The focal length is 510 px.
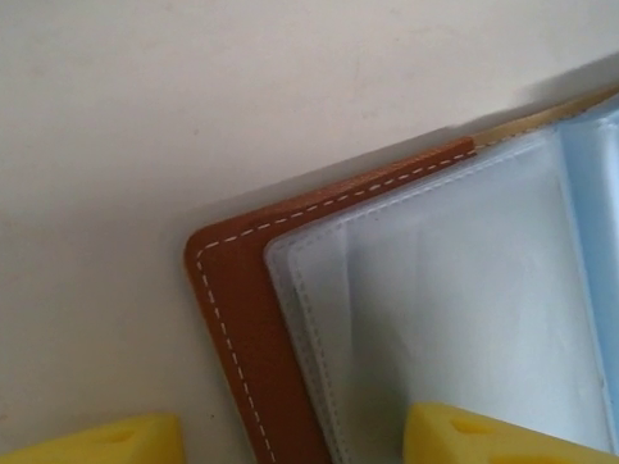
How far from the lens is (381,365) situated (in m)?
0.097

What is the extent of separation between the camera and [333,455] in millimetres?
97

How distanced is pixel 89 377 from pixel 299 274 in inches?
1.58

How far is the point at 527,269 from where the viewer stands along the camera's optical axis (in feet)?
0.342

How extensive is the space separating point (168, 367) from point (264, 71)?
54 mm

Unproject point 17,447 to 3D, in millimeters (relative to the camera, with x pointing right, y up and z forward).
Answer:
(-49, -36, 81)

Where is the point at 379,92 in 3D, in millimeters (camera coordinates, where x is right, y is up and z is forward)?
(13, 25, 93)

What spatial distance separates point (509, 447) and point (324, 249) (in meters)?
0.042

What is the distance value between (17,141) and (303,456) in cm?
7.5

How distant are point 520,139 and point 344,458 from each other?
0.071 metres

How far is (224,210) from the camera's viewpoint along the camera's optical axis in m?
0.087

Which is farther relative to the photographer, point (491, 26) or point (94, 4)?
point (491, 26)

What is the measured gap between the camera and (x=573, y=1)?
10.4 centimetres

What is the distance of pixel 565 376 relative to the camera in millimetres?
111

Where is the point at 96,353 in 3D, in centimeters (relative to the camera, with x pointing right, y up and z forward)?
(-3.6, -2.1, 8.3)

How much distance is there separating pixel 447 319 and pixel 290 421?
36 millimetres

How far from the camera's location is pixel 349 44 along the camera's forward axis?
0.296ft

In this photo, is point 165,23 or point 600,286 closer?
point 165,23

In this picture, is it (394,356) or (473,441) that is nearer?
(473,441)

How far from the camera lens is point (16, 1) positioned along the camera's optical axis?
2.88 inches

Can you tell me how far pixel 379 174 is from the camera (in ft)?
0.308
